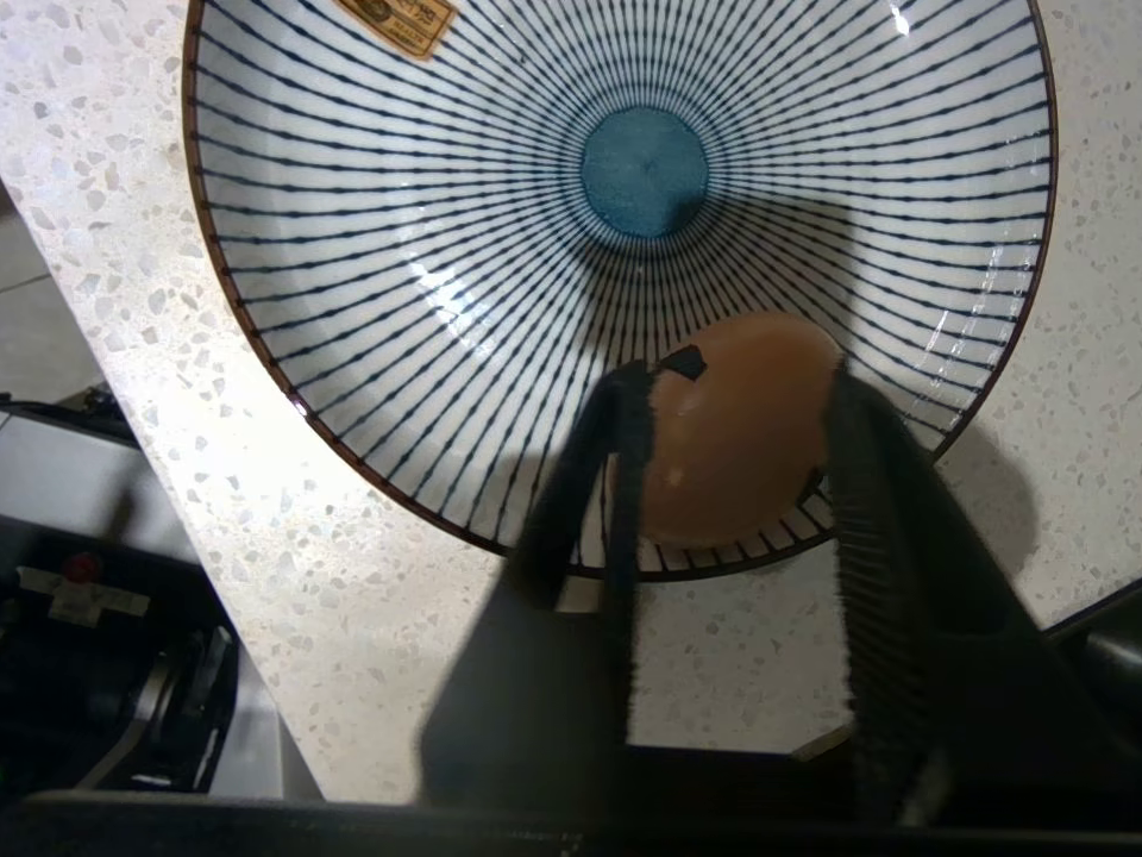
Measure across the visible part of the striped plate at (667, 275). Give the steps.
True size: about 17.1 cm
Edge pixels: (220, 275), (1036, 275)
Size in the image = 1036 - 220 = 816 px
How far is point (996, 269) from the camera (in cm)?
17.8
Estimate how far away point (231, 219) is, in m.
0.144
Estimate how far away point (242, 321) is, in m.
0.143
